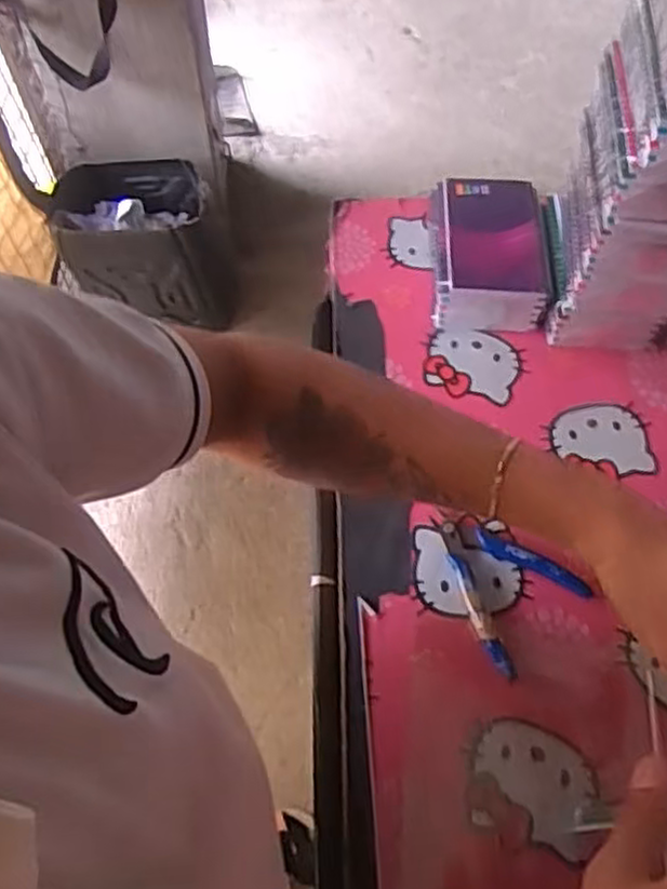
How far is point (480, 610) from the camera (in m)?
0.539
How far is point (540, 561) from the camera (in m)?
0.560
